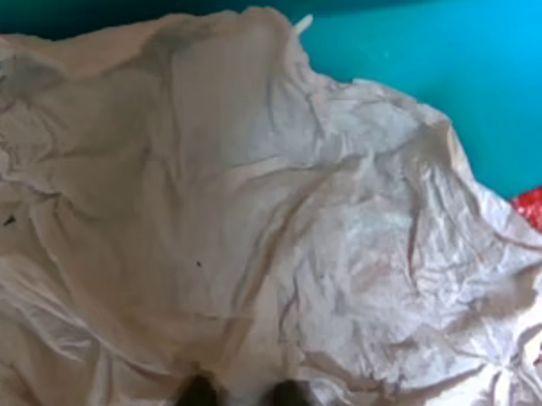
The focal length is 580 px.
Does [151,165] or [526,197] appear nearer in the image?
[151,165]

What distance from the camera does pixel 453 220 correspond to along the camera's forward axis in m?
0.106

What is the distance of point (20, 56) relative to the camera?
0.336 feet

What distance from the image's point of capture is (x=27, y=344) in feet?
0.350

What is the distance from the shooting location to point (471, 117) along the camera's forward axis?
12.2cm

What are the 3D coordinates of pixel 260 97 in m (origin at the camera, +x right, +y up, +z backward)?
(-0.002, 0.018, -0.101)

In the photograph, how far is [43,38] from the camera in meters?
0.109

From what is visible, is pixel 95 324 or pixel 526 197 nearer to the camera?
pixel 95 324

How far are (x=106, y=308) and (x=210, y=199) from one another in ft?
0.087

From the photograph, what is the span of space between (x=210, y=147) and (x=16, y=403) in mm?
60

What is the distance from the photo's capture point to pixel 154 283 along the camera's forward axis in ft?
0.332

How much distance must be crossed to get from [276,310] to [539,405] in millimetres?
52

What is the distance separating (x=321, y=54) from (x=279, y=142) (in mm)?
23

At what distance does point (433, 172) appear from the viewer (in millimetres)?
105

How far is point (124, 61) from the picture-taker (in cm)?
10.2

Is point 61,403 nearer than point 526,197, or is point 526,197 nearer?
point 61,403

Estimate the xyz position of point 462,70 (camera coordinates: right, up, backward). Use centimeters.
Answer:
(3.8, 2.7, -11.9)

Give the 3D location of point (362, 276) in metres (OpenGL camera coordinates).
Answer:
(0.016, -0.013, -0.103)

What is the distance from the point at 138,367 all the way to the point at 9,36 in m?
0.064

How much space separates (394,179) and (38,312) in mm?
69

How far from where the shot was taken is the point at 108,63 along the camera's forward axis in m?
0.101
